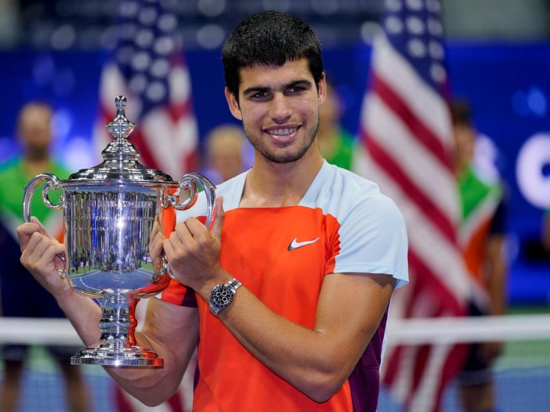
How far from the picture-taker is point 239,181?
4.94 metres

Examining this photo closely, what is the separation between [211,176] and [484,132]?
7475 millimetres

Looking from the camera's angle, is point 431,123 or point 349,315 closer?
point 349,315

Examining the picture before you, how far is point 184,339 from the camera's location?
15.9 ft

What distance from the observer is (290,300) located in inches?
173

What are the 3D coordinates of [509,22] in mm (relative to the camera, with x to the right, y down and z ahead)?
(3571, -2797, 27603)

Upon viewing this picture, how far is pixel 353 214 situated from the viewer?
4.48 m

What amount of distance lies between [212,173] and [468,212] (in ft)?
17.6

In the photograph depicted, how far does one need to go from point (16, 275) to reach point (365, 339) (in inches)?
315

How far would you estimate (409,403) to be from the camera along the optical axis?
31.2 ft

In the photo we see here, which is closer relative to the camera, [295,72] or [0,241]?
[295,72]

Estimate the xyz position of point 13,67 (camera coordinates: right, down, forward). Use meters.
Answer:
(-3.30, -1.75, 22.82)

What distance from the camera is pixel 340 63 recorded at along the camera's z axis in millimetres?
22600

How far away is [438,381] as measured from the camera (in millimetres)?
9772

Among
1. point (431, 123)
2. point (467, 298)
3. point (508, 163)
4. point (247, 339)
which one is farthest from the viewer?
point (508, 163)

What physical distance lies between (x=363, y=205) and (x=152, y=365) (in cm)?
66

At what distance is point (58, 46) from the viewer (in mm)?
26510

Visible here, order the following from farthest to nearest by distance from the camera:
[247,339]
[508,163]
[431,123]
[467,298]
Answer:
[508,163] > [467,298] > [431,123] > [247,339]

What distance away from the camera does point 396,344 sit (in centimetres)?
936

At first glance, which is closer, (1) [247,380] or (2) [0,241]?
(1) [247,380]

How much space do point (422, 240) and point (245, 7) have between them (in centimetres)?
1780

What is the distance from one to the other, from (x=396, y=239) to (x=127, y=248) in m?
0.66

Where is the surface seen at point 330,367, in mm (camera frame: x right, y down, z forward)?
(127, 370, 4145)
